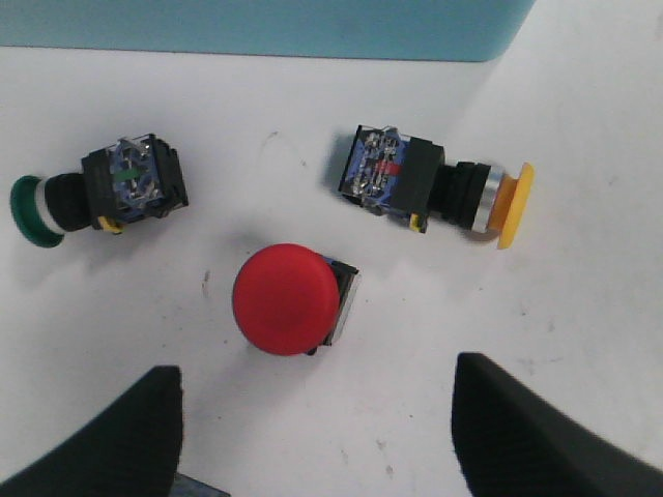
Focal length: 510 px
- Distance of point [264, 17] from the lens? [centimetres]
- 22.7 cm
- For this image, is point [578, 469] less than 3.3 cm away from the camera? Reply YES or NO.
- NO
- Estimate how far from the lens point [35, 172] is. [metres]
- 0.292 m
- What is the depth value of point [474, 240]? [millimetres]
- 247 mm
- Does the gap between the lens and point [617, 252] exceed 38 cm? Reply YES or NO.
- NO
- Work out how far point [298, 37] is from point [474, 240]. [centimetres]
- 13.0 cm
